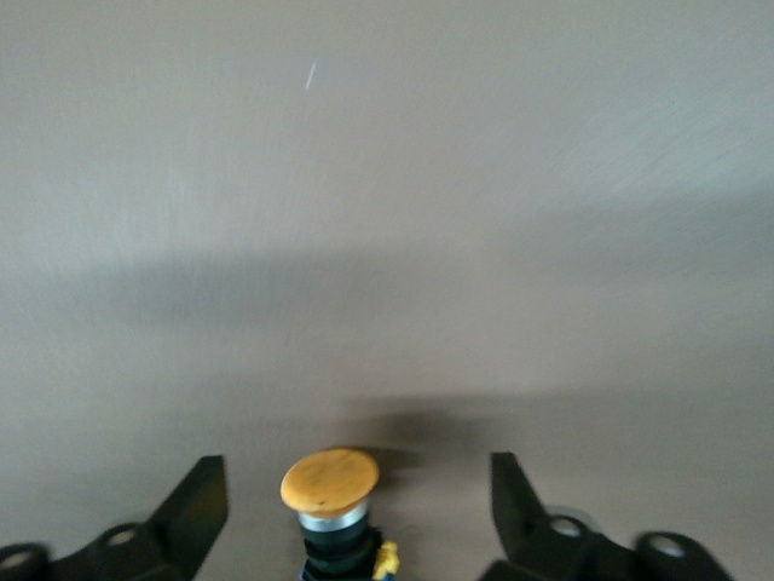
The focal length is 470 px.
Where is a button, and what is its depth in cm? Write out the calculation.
Location: (329, 483)
Endpoints: (281, 493), (378, 474)
Apparent size = √((378 - 281)² + (493 - 474)²) = 99 px
Physical size ≈ 3.8 cm
Distance from the camera = focal length × physical size / apparent size = 470 × 3.8 / 99 = 18.0 cm
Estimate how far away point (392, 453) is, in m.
0.199
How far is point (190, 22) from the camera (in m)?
0.183
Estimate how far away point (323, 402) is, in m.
0.201
